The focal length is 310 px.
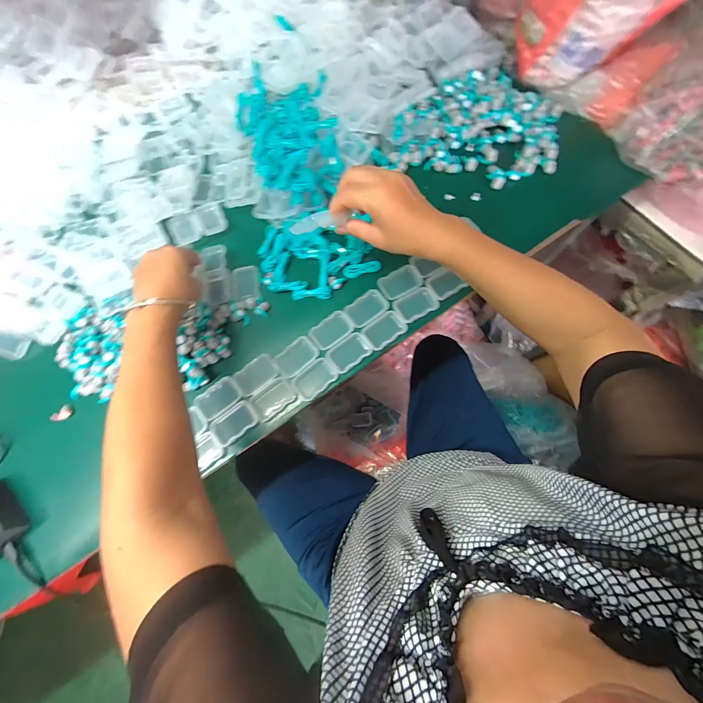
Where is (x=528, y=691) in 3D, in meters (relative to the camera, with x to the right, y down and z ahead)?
(0.089, 0.170, 0.153)

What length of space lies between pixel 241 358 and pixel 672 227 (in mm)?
743

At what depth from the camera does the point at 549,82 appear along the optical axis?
513mm

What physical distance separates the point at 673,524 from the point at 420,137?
21.81 inches

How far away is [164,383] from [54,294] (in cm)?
31.0

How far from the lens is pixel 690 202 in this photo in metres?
0.490

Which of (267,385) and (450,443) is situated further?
(450,443)

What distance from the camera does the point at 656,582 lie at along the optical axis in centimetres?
16.0

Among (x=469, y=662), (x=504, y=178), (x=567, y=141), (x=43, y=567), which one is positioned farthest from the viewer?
(x=567, y=141)

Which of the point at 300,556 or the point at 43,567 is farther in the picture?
the point at 300,556

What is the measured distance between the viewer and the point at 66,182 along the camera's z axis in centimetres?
48.6

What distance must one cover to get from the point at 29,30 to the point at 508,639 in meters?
0.914

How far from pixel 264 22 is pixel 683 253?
0.792m

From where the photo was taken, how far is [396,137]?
1.593 ft

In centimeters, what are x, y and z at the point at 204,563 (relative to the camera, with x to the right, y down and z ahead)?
(-10.2, 14.7, 21.2)

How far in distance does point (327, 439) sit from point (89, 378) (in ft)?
1.583

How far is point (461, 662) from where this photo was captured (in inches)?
7.16

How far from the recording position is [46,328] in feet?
1.334

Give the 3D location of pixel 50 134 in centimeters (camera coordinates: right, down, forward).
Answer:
(-47.9, -34.5, 48.7)

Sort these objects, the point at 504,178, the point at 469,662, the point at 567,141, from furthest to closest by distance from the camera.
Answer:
the point at 567,141
the point at 504,178
the point at 469,662

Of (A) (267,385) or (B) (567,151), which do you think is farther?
(B) (567,151)

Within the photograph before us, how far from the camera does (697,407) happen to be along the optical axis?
0.230 meters

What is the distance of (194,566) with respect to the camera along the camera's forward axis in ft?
0.675
